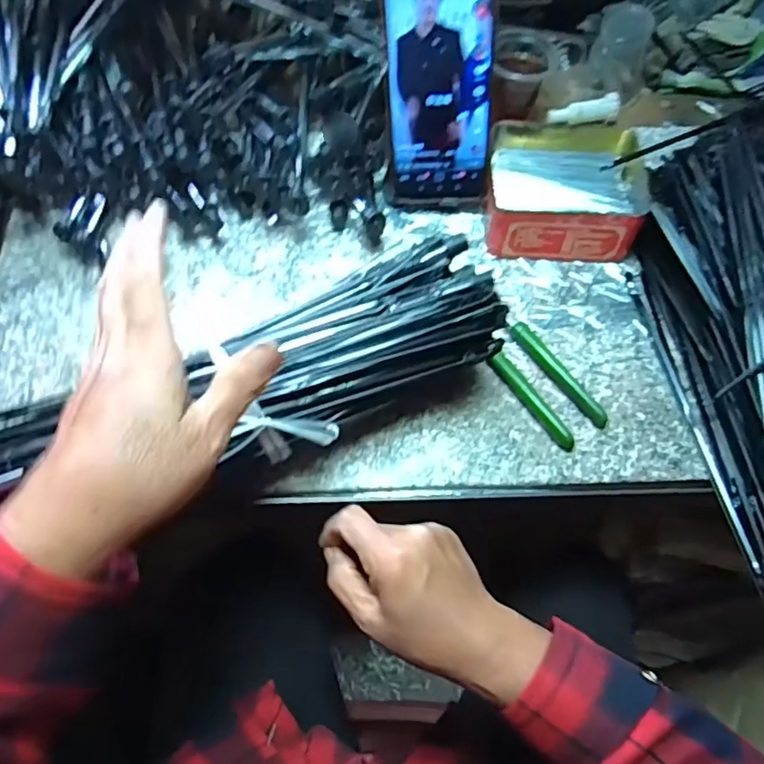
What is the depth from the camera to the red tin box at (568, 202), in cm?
47.7
